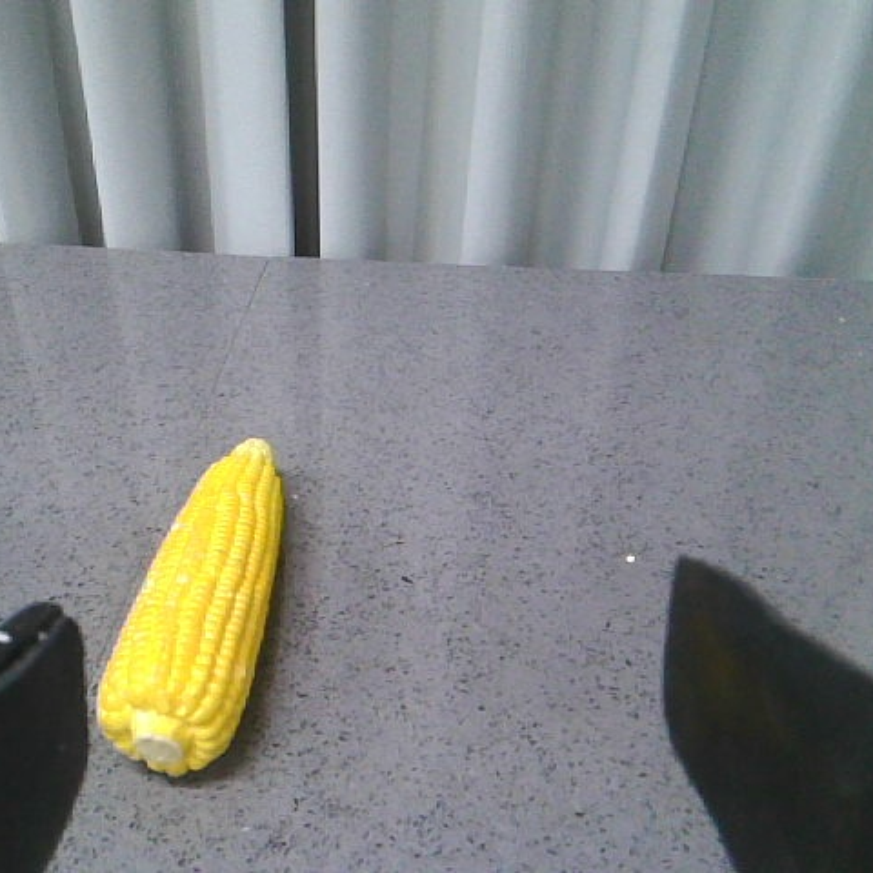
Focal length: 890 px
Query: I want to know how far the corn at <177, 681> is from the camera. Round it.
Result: The corn at <177, 681> is at a depth of 12in.
